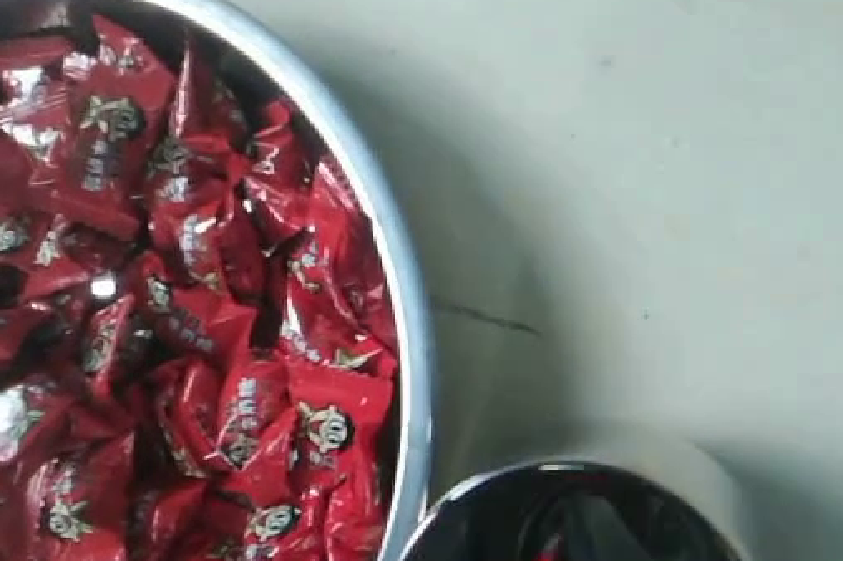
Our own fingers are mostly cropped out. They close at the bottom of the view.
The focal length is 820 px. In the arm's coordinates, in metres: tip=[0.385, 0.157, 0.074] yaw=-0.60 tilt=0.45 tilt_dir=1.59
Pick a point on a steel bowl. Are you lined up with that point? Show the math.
Steel bowl: at (160, 9)
Going straight down, the gripper lands at: (549, 531)
Error right in the picture ≈ -0.112 m
Error up in the picture ≈ 0.114 m
Picture right, in the arm's axes = (cos(yaw), sin(yaw)) = (cos(-0.60), sin(-0.60)) = (0.825, -0.565)
Picture up, in the arm's axes = (-sin(yaw), cos(yaw)) = (0.565, 0.825)
Move = error right × picture right + error up × picture up = -0.112 × (0.825, -0.565) + 0.114 × (0.565, 0.825) = (-0.028, 0.157) m
Target = tip + move = (0.385, 0.157) + (-0.028, 0.157) = (0.357, 0.314) m
Distance to move = √((-0.028)² + 0.157²) = 0.159 m
Lined up (within 0.02 m)? 0.159 ≥ 0.02, so no
